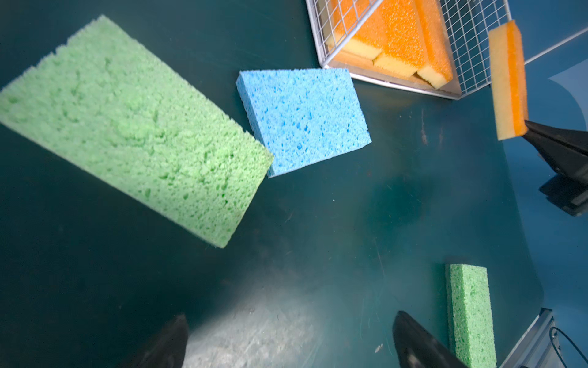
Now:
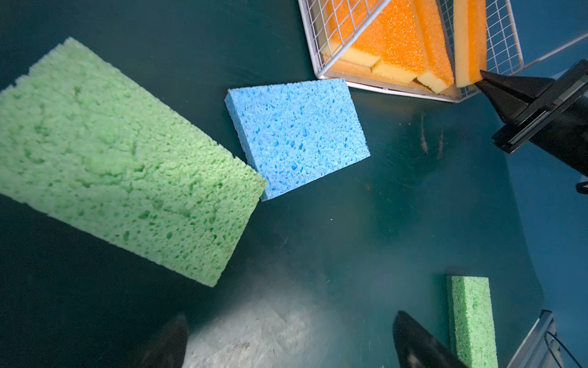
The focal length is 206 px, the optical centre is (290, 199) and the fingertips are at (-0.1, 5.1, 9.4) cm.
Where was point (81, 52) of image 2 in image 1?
[112, 29]
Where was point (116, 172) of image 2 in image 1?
[139, 137]
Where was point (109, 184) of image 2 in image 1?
[133, 146]
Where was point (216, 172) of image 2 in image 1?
[228, 143]
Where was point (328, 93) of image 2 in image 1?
[332, 81]
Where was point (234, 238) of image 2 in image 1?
[244, 205]
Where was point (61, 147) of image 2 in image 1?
[93, 110]
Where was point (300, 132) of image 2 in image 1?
[306, 115]
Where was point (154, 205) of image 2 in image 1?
[173, 168]
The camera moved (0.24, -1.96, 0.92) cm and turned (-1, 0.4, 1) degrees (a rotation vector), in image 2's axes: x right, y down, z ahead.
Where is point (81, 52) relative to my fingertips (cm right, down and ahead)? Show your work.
Same point in image 1: (112, 29)
Lens distortion: small, but non-square pixels can throw off triangulation
Estimated depth ≈ 9.8 cm
Right of the camera ≈ -9.9 cm
Down from the camera ≈ -6.6 cm
From the fingertips = (right, down, depth) - fingertips = (-9.9, -6.6, 9.8) - (-0.1, 5.1, 9.4) = (-9.8, -11.7, 0.4) cm
Would the fingertips close on that exact spot? no
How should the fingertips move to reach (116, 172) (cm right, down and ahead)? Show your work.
Same point in image 1: (139, 137)
Lens distortion: small, but non-square pixels can throw off triangulation
Estimated depth ≈ 9.9 cm
Right of the camera = (x - centre x) · depth / focal length = (116 - 290) · 9.9 / 206 = -8.4 cm
Down from the camera = (y - centre y) · depth / focal length = (172 - 199) · 9.9 / 206 = -1.3 cm
From the fingertips = (right, down, depth) - fingertips = (-8.4, -1.3, 9.9) - (-0.1, 5.1, 9.4) = (-8.3, -6.4, 0.5) cm
Would the fingertips close on that exact spot? no
